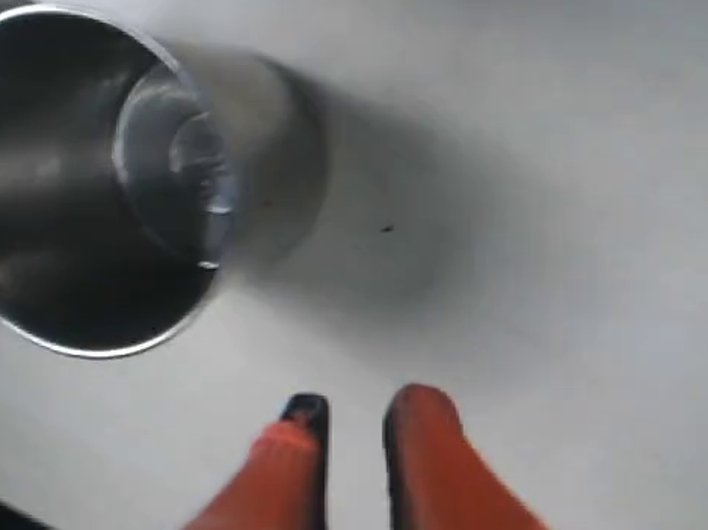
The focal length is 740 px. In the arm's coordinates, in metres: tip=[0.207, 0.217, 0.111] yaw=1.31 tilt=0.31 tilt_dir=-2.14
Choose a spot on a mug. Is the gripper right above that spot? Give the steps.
Mug: pixel (83, 180)
Where the gripper would land: (475, 255)
Error right in the picture ≈ -0.117 m
Error up in the picture ≈ 0.020 m
Picture right, in the arm's axes = (cos(yaw), sin(yaw)) = (cos(1.31), sin(1.31)) = (0.258, 0.966)
Picture up, in the arm's axes = (-sin(yaw), cos(yaw)) = (-0.966, 0.258)
Move = error right · picture right + error up · picture up = -0.117 · (0.258, 0.966) + 0.020 · (-0.966, 0.258) = (-0.050, -0.108) m
Target = tip + move = (0.207, 0.217) + (-0.050, -0.108) = (0.157, 0.109) m
Distance to move = √((-0.050)² + (-0.108)²) = 0.119 m
Lined up (within 0.02 m)? 0.119 ≥ 0.02, so no
